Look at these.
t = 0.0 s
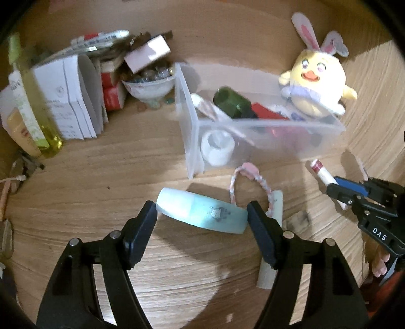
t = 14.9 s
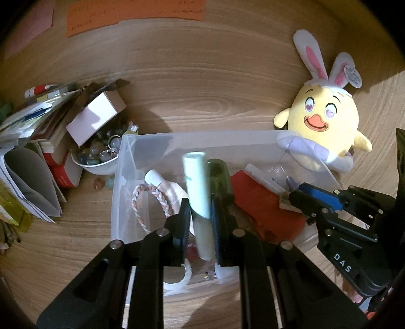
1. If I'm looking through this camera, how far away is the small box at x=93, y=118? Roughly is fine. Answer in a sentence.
The small box at x=93, y=118 appears at a camera distance of 15 cm.
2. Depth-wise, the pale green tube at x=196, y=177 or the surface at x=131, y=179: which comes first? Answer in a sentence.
In this photo, of the pale green tube at x=196, y=177 and the surface at x=131, y=179, the one closer to the camera is the pale green tube at x=196, y=177.
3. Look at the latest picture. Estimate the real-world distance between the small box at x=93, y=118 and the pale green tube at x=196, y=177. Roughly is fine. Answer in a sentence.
From the small box at x=93, y=118 to the pale green tube at x=196, y=177 it is 14 cm.
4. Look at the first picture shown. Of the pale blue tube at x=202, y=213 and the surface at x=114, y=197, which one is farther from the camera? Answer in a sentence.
Between the surface at x=114, y=197 and the pale blue tube at x=202, y=213, the one lying at greater depth is the surface at x=114, y=197.
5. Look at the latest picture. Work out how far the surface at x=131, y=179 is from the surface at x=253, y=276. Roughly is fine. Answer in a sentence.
The real-world distance between the surface at x=131, y=179 and the surface at x=253, y=276 is approximately 15 cm.
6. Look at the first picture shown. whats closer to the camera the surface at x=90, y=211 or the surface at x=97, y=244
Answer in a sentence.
Of the surface at x=90, y=211 and the surface at x=97, y=244, the shallower in depth is the surface at x=97, y=244.
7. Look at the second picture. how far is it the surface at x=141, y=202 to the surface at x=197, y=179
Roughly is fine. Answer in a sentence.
The real-world distance between the surface at x=141, y=202 and the surface at x=197, y=179 is approximately 10 cm.
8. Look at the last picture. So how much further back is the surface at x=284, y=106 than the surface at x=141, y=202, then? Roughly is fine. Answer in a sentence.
Depth-wise, the surface at x=284, y=106 exceeds the surface at x=141, y=202 by 13 cm.
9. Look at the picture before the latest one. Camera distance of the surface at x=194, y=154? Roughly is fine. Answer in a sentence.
The photo places the surface at x=194, y=154 at a depth of 15 cm.
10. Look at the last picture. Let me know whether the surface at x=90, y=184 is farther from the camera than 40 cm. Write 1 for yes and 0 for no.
0
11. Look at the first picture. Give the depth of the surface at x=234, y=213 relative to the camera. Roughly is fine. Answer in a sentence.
The z-distance from the camera to the surface at x=234, y=213 is 11 cm.
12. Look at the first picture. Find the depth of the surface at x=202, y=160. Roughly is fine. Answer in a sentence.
The z-distance from the camera to the surface at x=202, y=160 is 16 cm.
